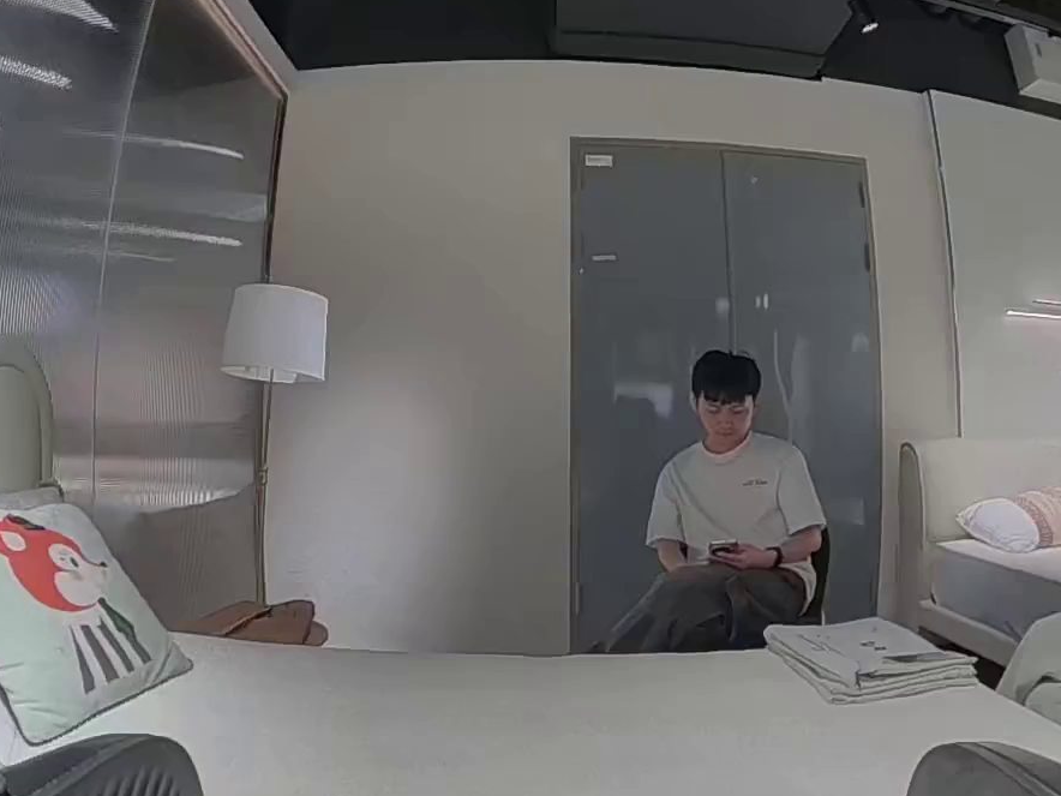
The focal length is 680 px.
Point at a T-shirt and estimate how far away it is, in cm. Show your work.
Pixel: (749, 496)
Edge pixels: (652, 511), (810, 480)
Size in the image = √((810 - 652)² + (511 - 480)²) = 161 px
True size ≈ 48.3 cm
Distance from the camera = focal length · true size / size in the image = 680 · 48.3 / 161 = 204.0 cm
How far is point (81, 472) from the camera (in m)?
1.554
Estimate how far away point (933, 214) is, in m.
2.971
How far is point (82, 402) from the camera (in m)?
1.570
